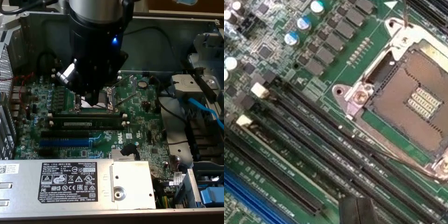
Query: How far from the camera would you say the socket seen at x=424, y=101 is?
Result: 9.0 inches.
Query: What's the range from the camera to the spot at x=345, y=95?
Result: 9.0 inches.
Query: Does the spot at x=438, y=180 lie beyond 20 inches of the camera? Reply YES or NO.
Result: NO.
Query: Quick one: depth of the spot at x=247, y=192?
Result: 8.8 inches.
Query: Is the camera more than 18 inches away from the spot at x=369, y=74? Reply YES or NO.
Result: NO.
